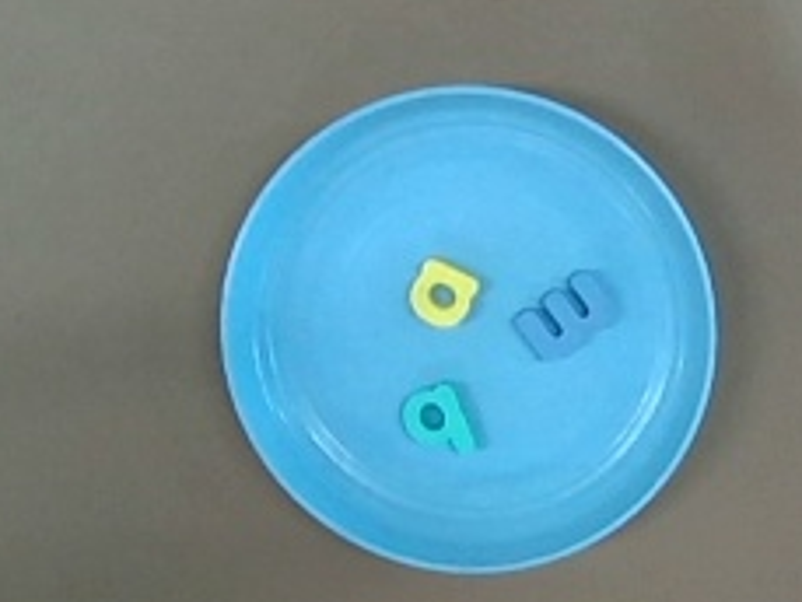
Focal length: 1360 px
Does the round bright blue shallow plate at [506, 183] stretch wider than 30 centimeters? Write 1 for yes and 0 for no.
0

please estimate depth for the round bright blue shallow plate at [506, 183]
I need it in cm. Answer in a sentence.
The distance from the camera to the round bright blue shallow plate at [506, 183] is 54.8 centimeters.

